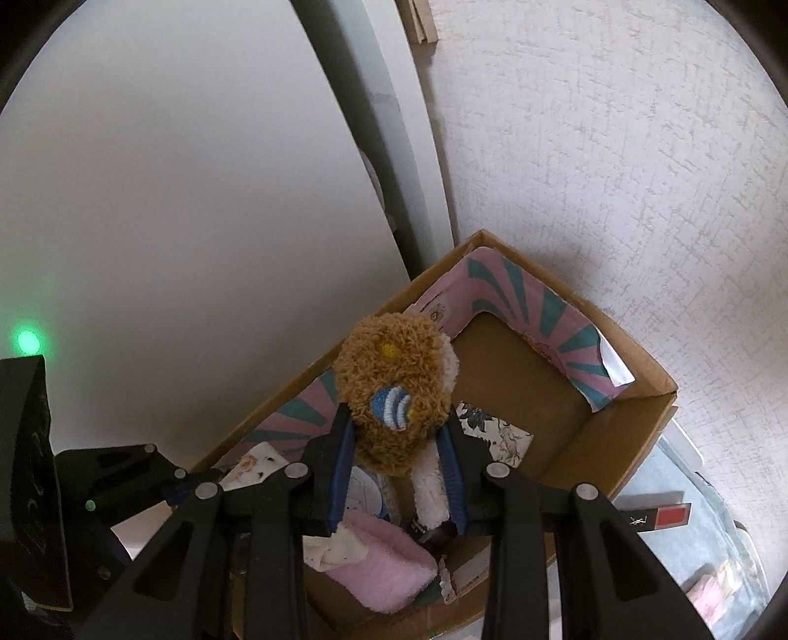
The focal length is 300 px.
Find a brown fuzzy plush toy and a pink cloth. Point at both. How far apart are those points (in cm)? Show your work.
Brown fuzzy plush toy: pixel (395, 368), depth ≈ 11.0 cm
Pink cloth: pixel (395, 569), depth ≈ 16.0 cm
Difference across the image ≈ 14.7 cm
Depth difference = 16.0 − 11.0 = 5.0 cm
Distance = √(difference across the image² + depth difference²) = √(14.7² + 5.0²) = 15.5 cm
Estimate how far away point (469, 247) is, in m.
0.189
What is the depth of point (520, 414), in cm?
22.0
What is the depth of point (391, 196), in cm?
21.2
